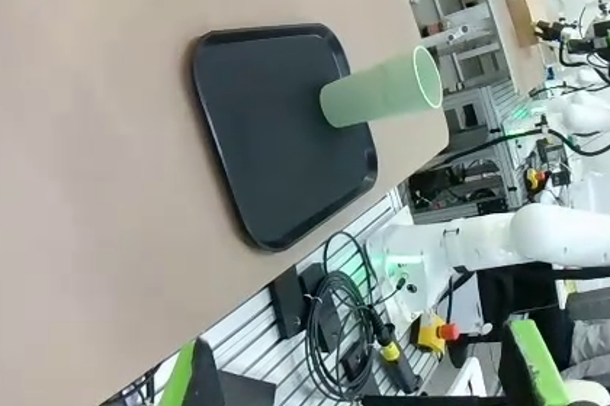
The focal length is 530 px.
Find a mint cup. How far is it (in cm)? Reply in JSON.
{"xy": [403, 86], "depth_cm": 67.5}
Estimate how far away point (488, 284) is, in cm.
242.4
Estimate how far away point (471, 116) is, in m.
2.693
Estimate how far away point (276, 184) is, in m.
0.636
